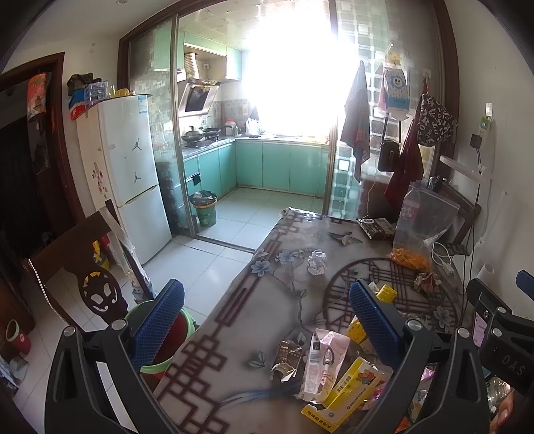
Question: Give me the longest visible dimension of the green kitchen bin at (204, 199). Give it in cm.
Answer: 40.0

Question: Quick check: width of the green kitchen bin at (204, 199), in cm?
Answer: 22.5

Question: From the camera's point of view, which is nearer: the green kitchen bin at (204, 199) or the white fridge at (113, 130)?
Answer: white fridge

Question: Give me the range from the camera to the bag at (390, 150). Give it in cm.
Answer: 95.2

